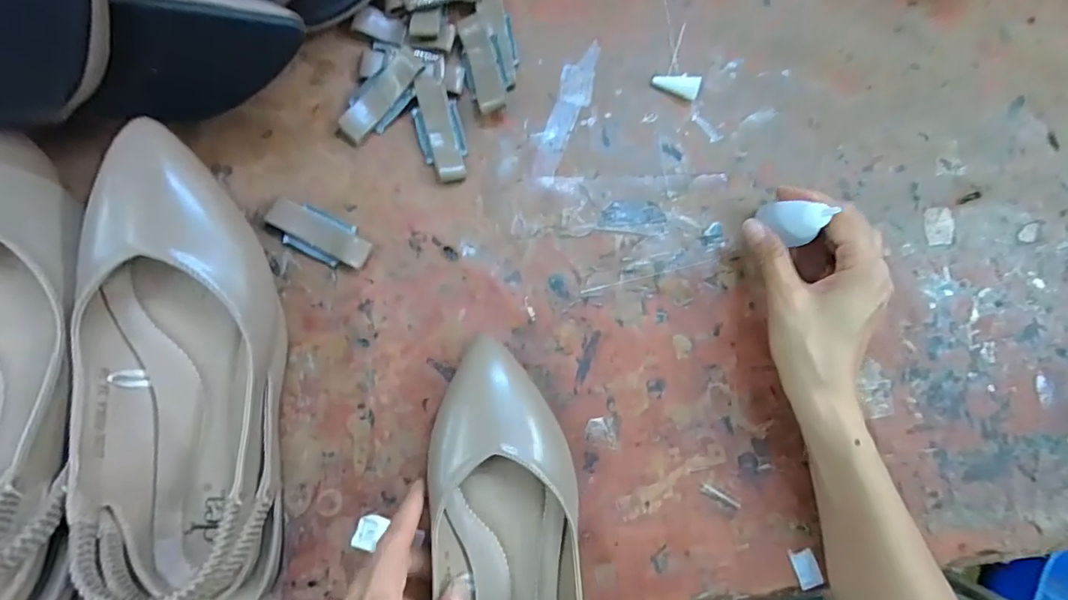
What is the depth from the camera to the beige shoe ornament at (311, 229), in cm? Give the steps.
Edge pixels: (266, 211), (368, 258)
Physical span across the view ≈ 7.0 cm
Span in the image = √((368 − 266)² + (258 − 211)²) = 112 px
Focal length ≈ 520 px
Depth = focal length × physical span ÷ span in the image = 520 × 7.0 ÷ 112 = 32.5 cm
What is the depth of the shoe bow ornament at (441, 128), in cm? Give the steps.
Edge pixels: (427, 73), (453, 182)
Physical span across the view ≈ 7.3 cm
Span in the image = √((453 − 427)² + (182 − 73)²) = 112 px
Depth = focal length × physical span ÷ span in the image = 520 × 7.3 ÷ 112 = 33.9 cm
